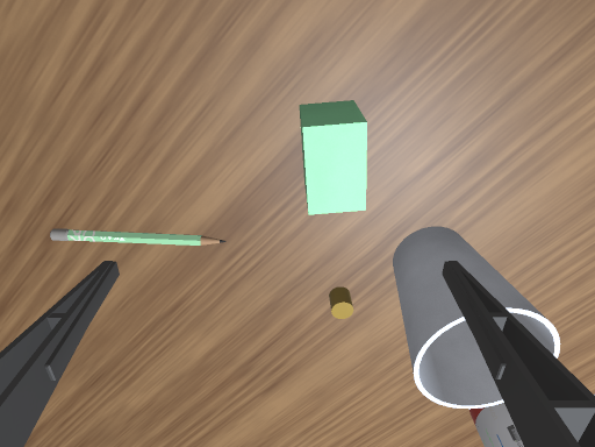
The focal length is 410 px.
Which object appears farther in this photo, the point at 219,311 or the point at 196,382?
the point at 196,382

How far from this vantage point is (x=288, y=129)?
258 millimetres

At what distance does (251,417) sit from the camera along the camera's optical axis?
40.2 cm

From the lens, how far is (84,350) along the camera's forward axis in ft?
1.144

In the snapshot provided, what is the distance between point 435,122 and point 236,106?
12.4cm

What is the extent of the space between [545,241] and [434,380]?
0.470 ft

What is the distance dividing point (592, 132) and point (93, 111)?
1.030ft

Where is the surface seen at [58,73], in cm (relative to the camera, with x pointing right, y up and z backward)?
(-13.7, 8.6, -23.7)

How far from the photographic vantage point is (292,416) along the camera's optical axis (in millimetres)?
403

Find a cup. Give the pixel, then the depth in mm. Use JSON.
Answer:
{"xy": [437, 311], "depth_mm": 223}

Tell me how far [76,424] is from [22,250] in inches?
7.95

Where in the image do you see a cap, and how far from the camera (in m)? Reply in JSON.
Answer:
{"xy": [341, 303], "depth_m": 0.308}

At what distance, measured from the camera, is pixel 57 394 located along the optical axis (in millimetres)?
375

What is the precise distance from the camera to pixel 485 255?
313 millimetres

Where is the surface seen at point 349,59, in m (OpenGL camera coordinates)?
(0.030, 0.095, -0.239)

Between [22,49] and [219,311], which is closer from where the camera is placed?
[22,49]

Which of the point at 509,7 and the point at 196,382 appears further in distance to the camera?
the point at 196,382

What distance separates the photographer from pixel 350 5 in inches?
8.84

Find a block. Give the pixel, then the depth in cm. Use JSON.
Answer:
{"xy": [334, 156], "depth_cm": 22.1}

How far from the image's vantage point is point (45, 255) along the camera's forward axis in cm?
29.9

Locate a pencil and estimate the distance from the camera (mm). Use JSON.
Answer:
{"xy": [131, 238], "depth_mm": 285}
